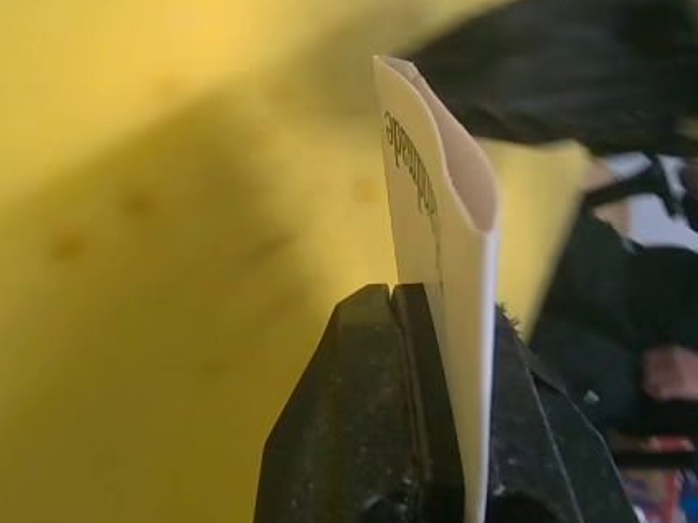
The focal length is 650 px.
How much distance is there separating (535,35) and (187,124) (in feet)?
0.244

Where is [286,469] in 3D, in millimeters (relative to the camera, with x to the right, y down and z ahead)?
(-6, 20, 62)

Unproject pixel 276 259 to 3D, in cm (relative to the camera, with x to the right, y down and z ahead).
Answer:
(-1.4, 0.0, 12.6)

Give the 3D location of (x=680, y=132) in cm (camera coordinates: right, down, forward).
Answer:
(7.9, -3.1, 15.4)

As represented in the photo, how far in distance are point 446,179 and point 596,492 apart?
33mm

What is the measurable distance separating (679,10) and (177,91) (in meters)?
0.113

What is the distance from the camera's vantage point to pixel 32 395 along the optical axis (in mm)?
81

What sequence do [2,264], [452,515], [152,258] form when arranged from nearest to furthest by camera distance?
[452,515]
[2,264]
[152,258]

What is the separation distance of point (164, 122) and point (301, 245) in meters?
0.038

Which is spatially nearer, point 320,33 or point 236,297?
point 236,297

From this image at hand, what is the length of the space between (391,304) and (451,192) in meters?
0.024

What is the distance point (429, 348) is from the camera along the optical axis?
0.071 metres

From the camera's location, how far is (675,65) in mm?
145

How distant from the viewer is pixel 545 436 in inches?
2.46

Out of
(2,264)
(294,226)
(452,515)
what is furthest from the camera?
(294,226)

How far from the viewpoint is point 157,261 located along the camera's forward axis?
0.103 m

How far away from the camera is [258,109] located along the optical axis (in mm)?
132

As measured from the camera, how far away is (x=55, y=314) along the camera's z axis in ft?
0.281

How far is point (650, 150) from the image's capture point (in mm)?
160

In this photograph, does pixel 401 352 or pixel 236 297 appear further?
pixel 236 297

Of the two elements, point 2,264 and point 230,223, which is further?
point 230,223

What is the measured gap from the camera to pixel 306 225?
0.137 meters
